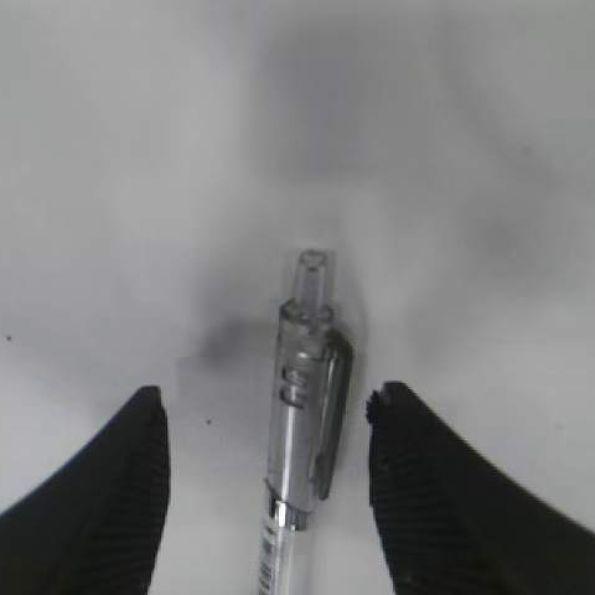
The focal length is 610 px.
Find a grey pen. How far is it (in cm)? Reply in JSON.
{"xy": [314, 353], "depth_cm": 12.0}
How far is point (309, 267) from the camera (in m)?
0.121
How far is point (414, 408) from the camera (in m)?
0.103
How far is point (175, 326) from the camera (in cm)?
12.8
